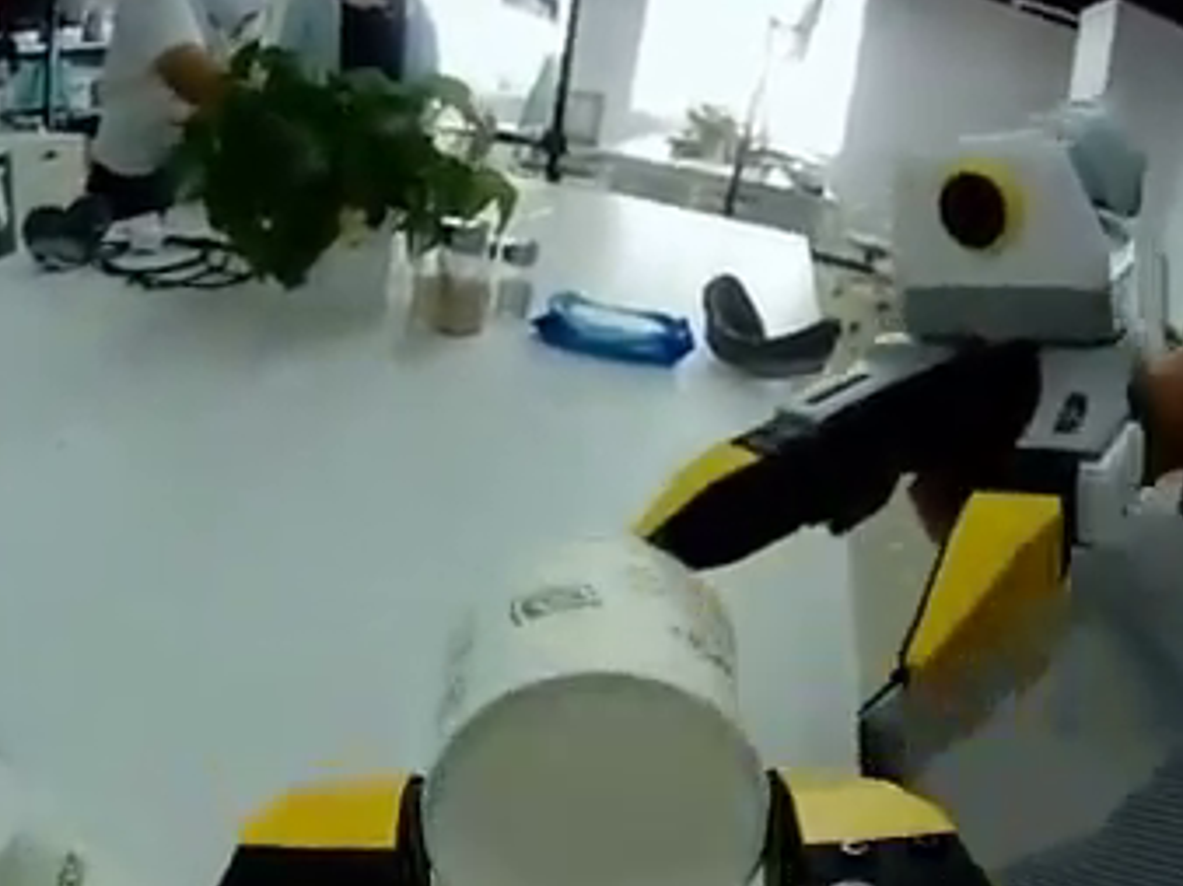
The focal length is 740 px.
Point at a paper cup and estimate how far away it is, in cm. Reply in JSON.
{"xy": [593, 800], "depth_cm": 9.7}
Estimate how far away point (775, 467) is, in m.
0.217
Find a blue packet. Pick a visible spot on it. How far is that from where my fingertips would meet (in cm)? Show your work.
Where the fingertips would meet: pixel (571, 713), depth ≈ 12.4 cm
Blue packet: pixel (593, 327), depth ≈ 81.6 cm
Ahead = object depth − fingertip depth = 81.6 − 12.4 = 69.2 cm
Right of the fingertips ≈ 1.1 cm
Down from the fingertips ≈ -16.2 cm
Straight-line distance = √(ahead² + right² + down²) = √(69.2² + 1.1² + (-16.2)²) = 71.1 cm
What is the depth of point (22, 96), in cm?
269.6
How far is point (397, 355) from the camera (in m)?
0.735
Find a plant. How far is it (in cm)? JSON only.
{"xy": [299, 166], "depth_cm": 63.7}
